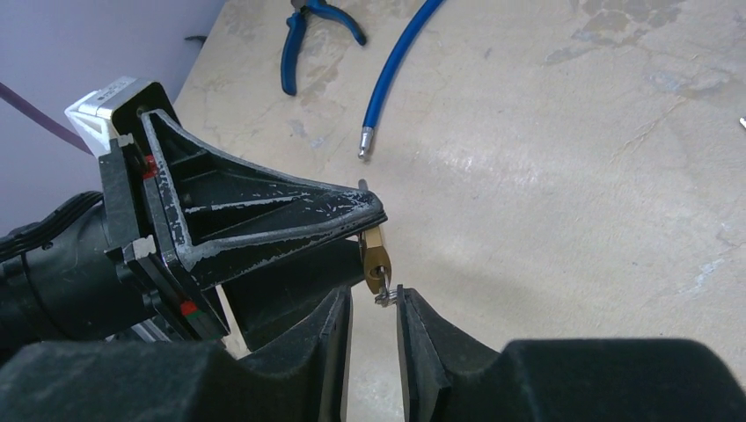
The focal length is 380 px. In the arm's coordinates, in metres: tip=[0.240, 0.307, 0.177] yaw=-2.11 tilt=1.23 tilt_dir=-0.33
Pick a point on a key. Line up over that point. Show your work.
Key: at (383, 297)
Spot straight below the gripper: (487, 317)
Offset right in the picture ≈ -0.008 m
Offset up in the picture ≈ -0.002 m
Picture right, in the arm's axes = (cos(yaw), sin(yaw)) = (cos(-2.11), sin(-2.11)) = (-0.513, -0.858)
Picture up, in the arm's axes = (-sin(yaw), cos(yaw)) = (0.858, -0.513)
Move = offset right · picture right + offset up · picture up = -0.008 · (-0.513, -0.858) + (-0.002) · (0.858, -0.513) = (0.002, 0.008) m
Goal = tip + move = (0.240, 0.307) + (0.002, 0.008) = (0.242, 0.315) m
Length of the move = √(0.002² + 0.008²) = 0.008 m
Lined up before the move (within 0.02 m)? 0.008 < 0.02, so yes
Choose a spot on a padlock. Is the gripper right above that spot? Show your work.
Padlock: at (375, 255)
Spot straight below the gripper: (487, 317)
Offset right in the picture ≈ -0.005 m
Offset up in the picture ≈ 0.014 m
Picture right, in the arm's axes = (cos(yaw), sin(yaw)) = (cos(-2.11), sin(-2.11)) = (-0.513, -0.858)
Picture up, in the arm's axes = (-sin(yaw), cos(yaw)) = (0.858, -0.513)
Move = offset right · picture right + offset up · picture up = -0.005 · (-0.513, -0.858) + 0.014 · (0.858, -0.513) = (0.015, -0.003) m
Goal = tip + move = (0.240, 0.307) + (0.015, -0.003) = (0.255, 0.304) m
Length of the move = √(0.015² + (-0.003)²) = 0.015 m
Lined up (within 0.02 m)? 0.015 < 0.02, so yes
